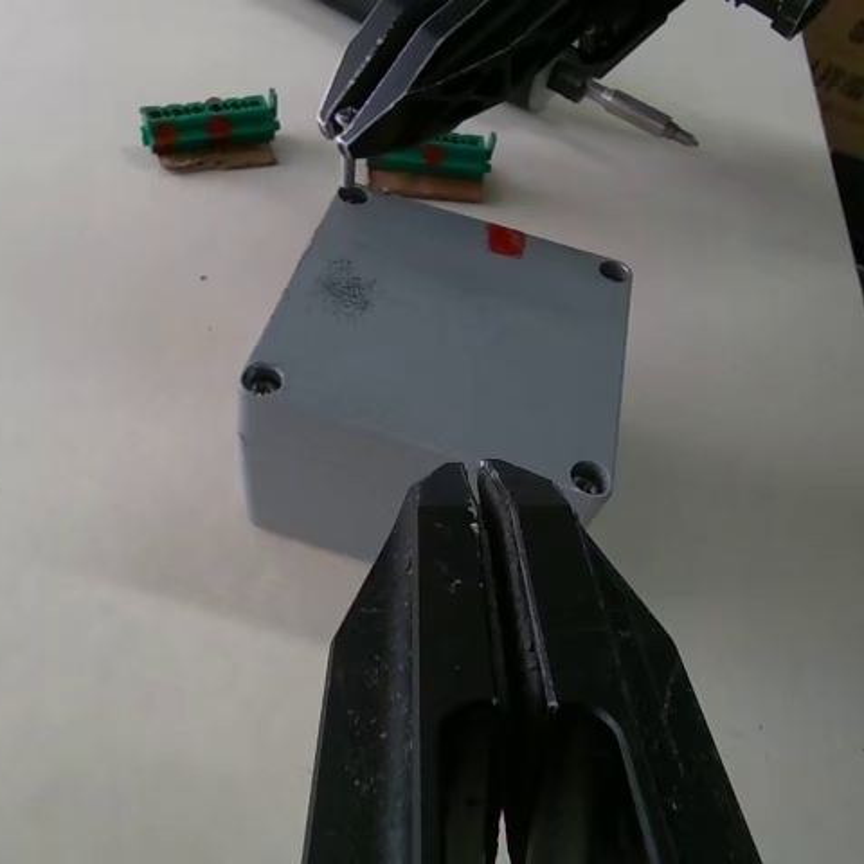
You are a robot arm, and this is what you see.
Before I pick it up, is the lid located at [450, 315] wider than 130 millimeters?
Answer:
no
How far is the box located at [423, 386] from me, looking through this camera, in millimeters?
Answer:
147
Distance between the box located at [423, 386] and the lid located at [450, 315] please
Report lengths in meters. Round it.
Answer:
0.02
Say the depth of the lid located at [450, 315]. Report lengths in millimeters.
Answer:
160
